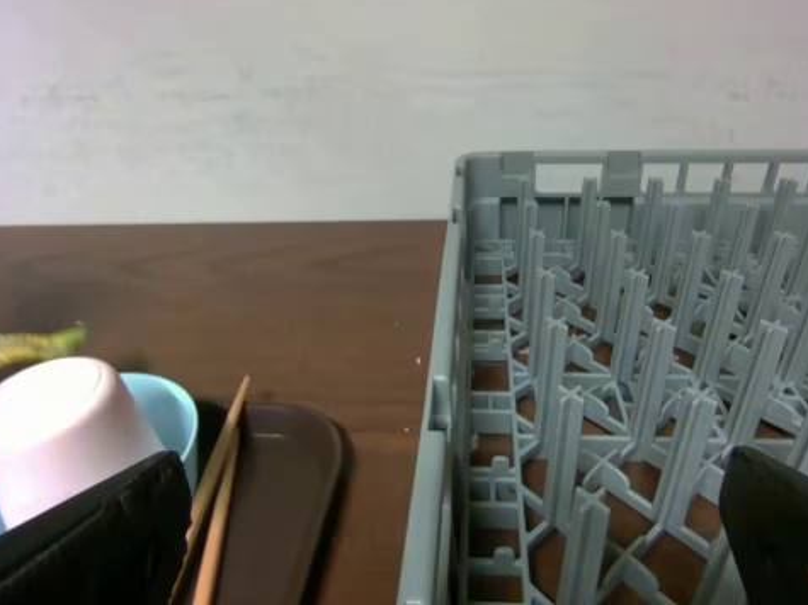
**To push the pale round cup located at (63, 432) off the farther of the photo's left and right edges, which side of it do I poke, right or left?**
left

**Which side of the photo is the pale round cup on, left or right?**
left

